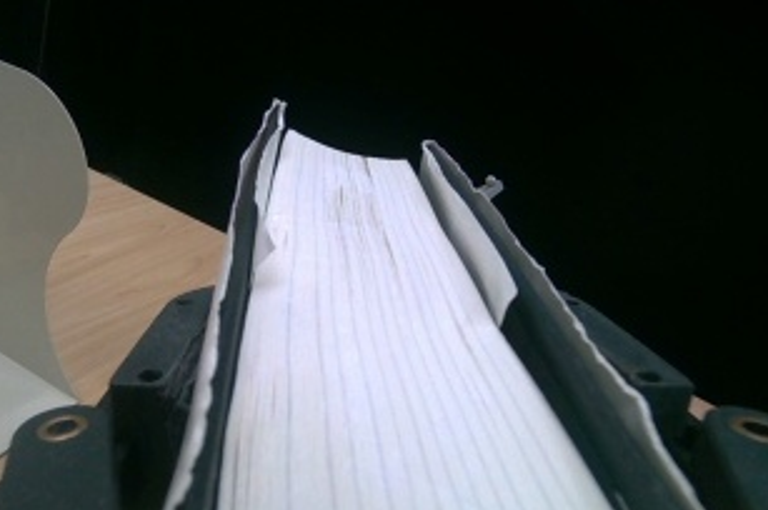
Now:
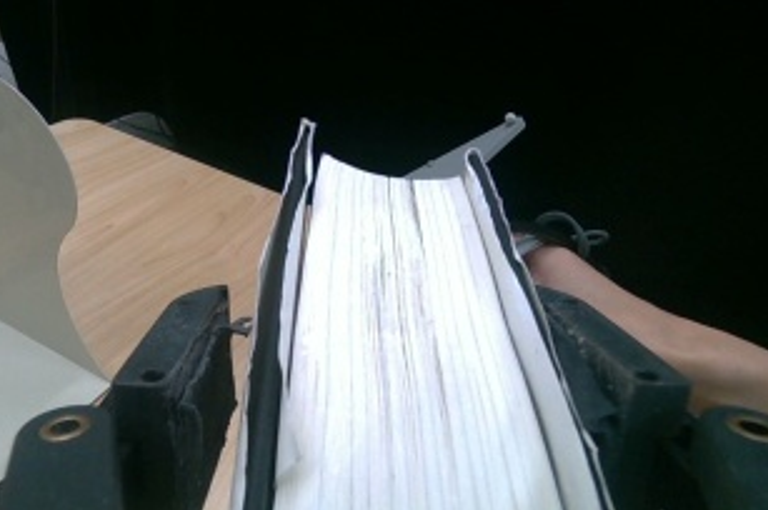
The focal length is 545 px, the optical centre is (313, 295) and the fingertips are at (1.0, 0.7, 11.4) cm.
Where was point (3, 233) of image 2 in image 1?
out of view
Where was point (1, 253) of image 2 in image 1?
out of view
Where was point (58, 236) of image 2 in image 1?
[54, 242]
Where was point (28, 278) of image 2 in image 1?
[8, 286]
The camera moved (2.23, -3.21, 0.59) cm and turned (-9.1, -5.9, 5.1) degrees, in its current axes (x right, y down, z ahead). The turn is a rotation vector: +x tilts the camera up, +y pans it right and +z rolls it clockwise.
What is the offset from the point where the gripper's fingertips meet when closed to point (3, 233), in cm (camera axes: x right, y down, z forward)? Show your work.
Same point in image 1: out of view, so can't triangulate
Estimated depth ≈ 28.7 cm
Right of the camera = (x − centre x) × depth ÷ focal length = (3 − 313) × 28.7 ÷ 545 = -16.3 cm
Down from the camera = (y − centre y) × depth ÷ focal length = (233 − 295) × 28.7 ÷ 545 = -3.3 cm
Offset = (right, down, depth) − fingertips = (-16.3, -3.3, 28.7) − (1.0, 0.7, 11.4) = (-17.3, -4.0, 17.3) cm
Between the fingers? no
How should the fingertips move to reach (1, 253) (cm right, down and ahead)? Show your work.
Same point in image 1: out of view, so can't triangulate
Estimated depth ≈ 30.0 cm
Right of the camera = (x − centre x) × depth ÷ focal length = (1 − 313) × 30.0 ÷ 545 = -17.2 cm
Down from the camera = (y − centre y) × depth ÷ focal length = (253 − 295) × 30.0 ÷ 545 = -2.3 cm
Offset = (right, down, depth) − fingertips = (-17.2, -2.3, 30.0) − (1.0, 0.7, 11.4) = (-18.2, -3.0, 18.6) cm
Between the fingers? no
